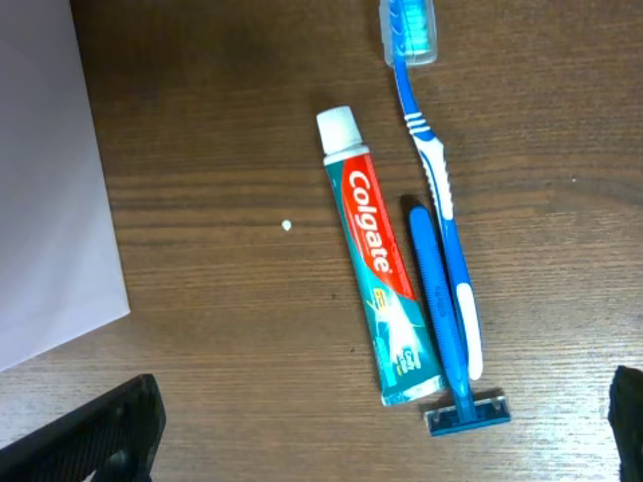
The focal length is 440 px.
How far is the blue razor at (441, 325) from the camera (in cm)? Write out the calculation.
True span ~ 11.1 cm
Edges: (409, 213), (471, 429)
Span in pixels = sqrt((471 - 409)**2 + (429 - 213)**2) = 225 px
Depth = focal length * true span / span in pixels = 440 * 11.1 / 225 = 21.7 cm
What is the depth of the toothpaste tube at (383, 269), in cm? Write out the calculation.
True span ~ 14.3 cm
Edges: (343, 107), (415, 398)
Span in pixels = sqrt((415 - 343)**2 + (398 - 107)**2) = 300 px
Depth = focal length * true span / span in pixels = 440 * 14.3 / 300 = 21.0 cm
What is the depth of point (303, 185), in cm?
21.7
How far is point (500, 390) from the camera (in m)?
0.220
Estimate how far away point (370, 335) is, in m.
0.223
